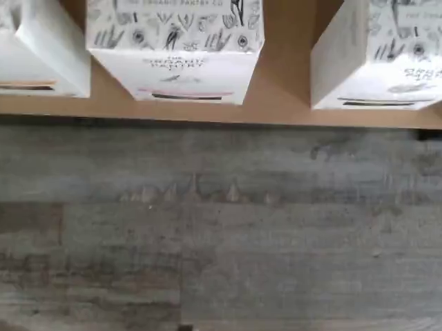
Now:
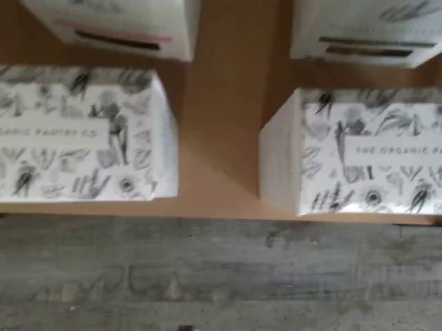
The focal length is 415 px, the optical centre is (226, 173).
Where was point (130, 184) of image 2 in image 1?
[245, 40]
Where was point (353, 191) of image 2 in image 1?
[404, 45]
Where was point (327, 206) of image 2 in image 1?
[385, 56]
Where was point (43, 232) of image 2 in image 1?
[126, 144]
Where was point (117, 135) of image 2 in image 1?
[236, 4]
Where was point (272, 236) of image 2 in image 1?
[316, 150]
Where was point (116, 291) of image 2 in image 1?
[186, 194]
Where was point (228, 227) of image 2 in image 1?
[278, 143]
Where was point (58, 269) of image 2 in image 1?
[138, 175]
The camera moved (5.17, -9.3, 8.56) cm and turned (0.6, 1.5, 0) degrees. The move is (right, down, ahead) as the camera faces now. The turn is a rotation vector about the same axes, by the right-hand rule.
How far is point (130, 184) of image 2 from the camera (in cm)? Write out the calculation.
Same point in image 1: (245, 40)
Lens distortion: small
With the camera's turn undone = (245, 40) rotated by (-0.6, -1.5, 0) degrees = (234, 45)
Disparity in y = 45 - 184 = -139 px
Pixels from centre = 45 - 173 = -128 px
Depth = (focal length · move down - pixels from centre · move ahead) / disparity = (415 · (-9.3) - (-128) · 8.56) / (-139) = (-3859.5 - (-1095.68)) / (-139) = -2763.82 / (-139) = 19.9 cm
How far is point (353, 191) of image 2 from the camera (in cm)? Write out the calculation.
Same point in image 1: (404, 45)
Lens distortion: small
With the camera's turn undone = (404, 45) rotated by (-0.6, -1.5, 0) degrees = (391, 51)
Disparity in y = 51 - 191 = -140 px
Pixels from centre = 51 - 173 = -122 px
Depth = (focal length · move down - pixels from centre · move ahead) / disparity = (415 · (-9.3) - (-122) · 8.56) / (-140) = (-3859.5 - (-1044.32)) / (-140) = -2815.18 / (-140) = 20.1 cm
